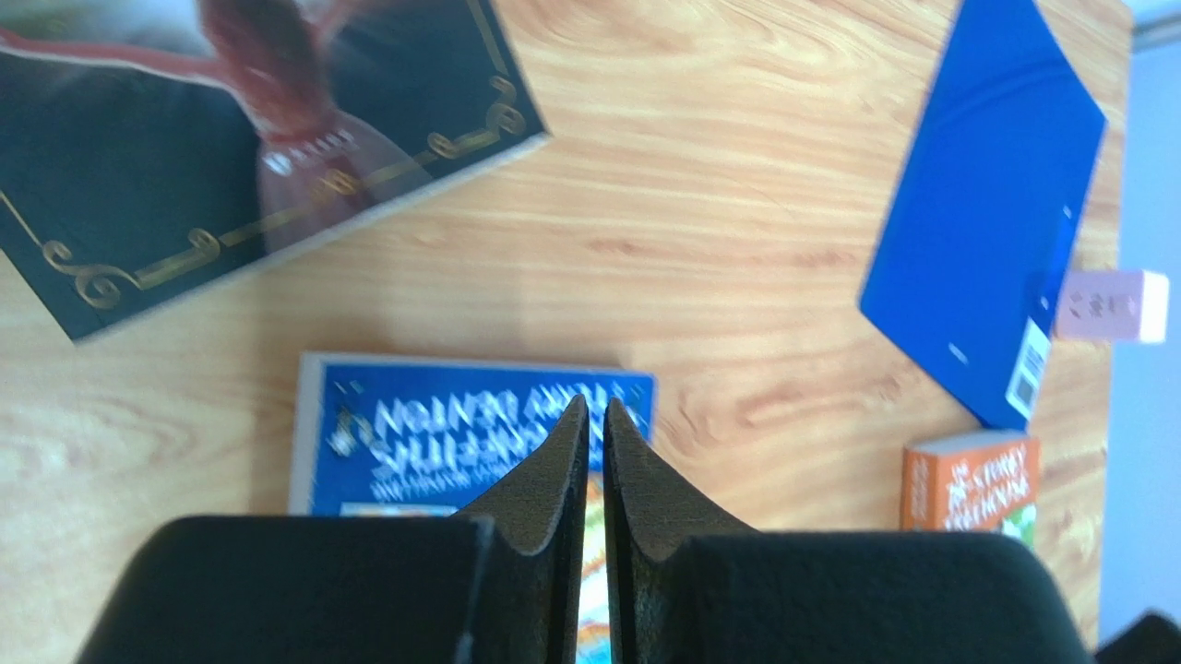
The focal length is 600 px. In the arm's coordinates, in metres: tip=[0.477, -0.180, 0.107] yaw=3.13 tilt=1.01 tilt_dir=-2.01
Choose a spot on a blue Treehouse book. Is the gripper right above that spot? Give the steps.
Blue Treehouse book: at (444, 430)
Going straight down, the gripper lands at: (494, 394)
Offset right in the picture ≈ -0.017 m
Offset up in the picture ≈ -0.011 m
Picture right, in the arm's axes = (cos(yaw), sin(yaw)) = (cos(3.13), sin(3.13)) = (-1.000, 0.012)
Picture up, in the arm's axes = (-sin(yaw), cos(yaw)) = (-0.012, -1.000)
Move = offset right · picture right + offset up · picture up = -0.017 · (-1.000, 0.012) + (-0.011) · (-0.012, -1.000) = (0.017, 0.011) m
Target = tip + move = (0.477, -0.180) + (0.017, 0.011) = (0.494, -0.169) m
Distance to move = √(0.017² + 0.011²) = 0.02025 m
Lined up (within 0.02 m)? 0.02025 ≥ 0.02, so no
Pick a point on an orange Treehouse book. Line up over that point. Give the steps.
Orange Treehouse book: at (970, 485)
Going straight down, the gripper lands at: (494, 394)
Offset right in the picture ≈ 0.345 m
Offset up in the picture ≈ -0.075 m
Picture right, in the arm's axes = (cos(yaw), sin(yaw)) = (cos(3.13), sin(3.13)) = (-1.000, 0.012)
Picture up, in the arm's axes = (-sin(yaw), cos(yaw)) = (-0.012, -1.000)
Move = offset right · picture right + offset up · picture up = 0.345 · (-1.000, 0.012) + (-0.075) · (-0.012, -1.000) = (-0.344, 0.079) m
Target = tip + move = (0.477, -0.180) + (-0.344, 0.079) = (0.133, -0.101) m
Distance to move = √((-0.344)² + 0.079²) = 0.353 m
Lined up to begin with (within 0.02 m)? 0.353 ≥ 0.02, so no
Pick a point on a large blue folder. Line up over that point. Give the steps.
Large blue folder: at (992, 208)
Going straight down, the gripper lands at: (494, 394)
Offset right in the picture ≈ 0.400 m
Offset up in the picture ≈ 0.120 m
Picture right, in the arm's axes = (cos(yaw), sin(yaw)) = (cos(3.13), sin(3.13)) = (-1.000, 0.012)
Picture up, in the arm's axes = (-sin(yaw), cos(yaw)) = (-0.012, -1.000)
Move = offset right · picture right + offset up · picture up = 0.400 · (-1.000, 0.012) + 0.120 · (-0.012, -1.000) = (-0.401, -0.115) m
Target = tip + move = (0.477, -0.180) + (-0.401, -0.115) = (0.076, -0.295) m
Distance to move = √((-0.401)² + (-0.115)²) = 0.417 m
Lined up to begin with (within 0.02 m)? 0.417 ≥ 0.02, so no
